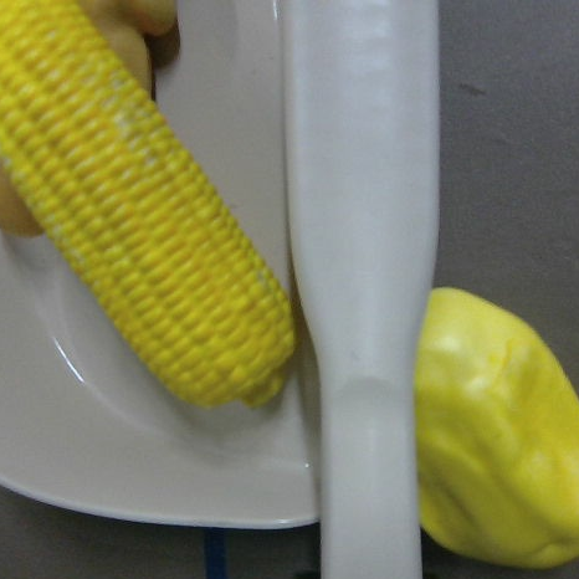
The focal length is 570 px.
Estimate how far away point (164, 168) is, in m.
0.156
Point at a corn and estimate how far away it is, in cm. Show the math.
Pixel: (112, 186)
Edge pixels: (46, 231), (176, 140)
Span in pixels = √((176 − 46)² + (231 − 140)²) = 159 px
Physical span ≈ 4.4 cm
Depth = focal length × physical span ÷ span in pixels = 570 × 4.4 ÷ 159 = 15.8 cm
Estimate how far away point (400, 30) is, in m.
0.128
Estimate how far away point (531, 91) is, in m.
0.192
